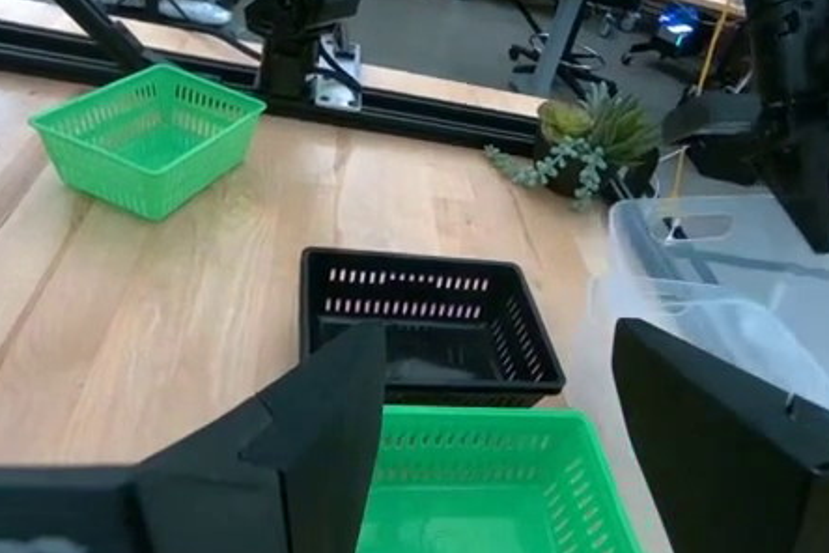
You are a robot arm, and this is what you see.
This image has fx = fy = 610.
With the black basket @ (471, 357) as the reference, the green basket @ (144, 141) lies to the left in the picture.
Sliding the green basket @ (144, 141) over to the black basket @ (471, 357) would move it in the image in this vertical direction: down.
